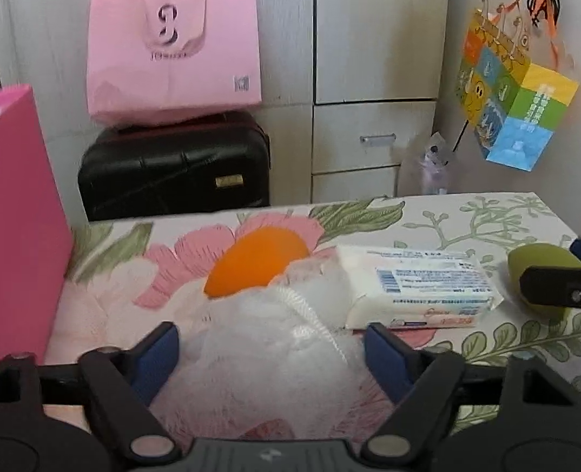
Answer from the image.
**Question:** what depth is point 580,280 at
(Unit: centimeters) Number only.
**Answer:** 13.9

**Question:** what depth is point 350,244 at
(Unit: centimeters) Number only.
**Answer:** 25.2

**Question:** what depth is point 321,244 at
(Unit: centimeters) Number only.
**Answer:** 25.0

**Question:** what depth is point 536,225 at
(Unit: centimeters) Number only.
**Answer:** 27.9

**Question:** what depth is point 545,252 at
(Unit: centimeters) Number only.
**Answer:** 19.8

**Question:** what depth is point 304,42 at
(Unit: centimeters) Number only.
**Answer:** 80.9

